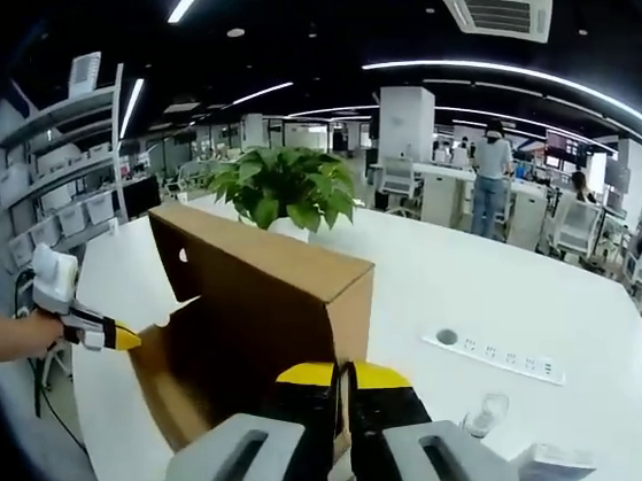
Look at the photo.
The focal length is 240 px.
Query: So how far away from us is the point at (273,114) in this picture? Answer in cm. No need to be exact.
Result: 576 cm.
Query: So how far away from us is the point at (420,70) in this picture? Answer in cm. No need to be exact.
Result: 365 cm.
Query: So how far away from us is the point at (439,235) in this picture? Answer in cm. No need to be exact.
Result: 79 cm.
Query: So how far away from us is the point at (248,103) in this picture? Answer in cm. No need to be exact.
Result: 542 cm.
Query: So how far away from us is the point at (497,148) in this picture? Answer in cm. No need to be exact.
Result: 183 cm.
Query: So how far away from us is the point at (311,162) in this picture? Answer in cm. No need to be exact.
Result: 55 cm.
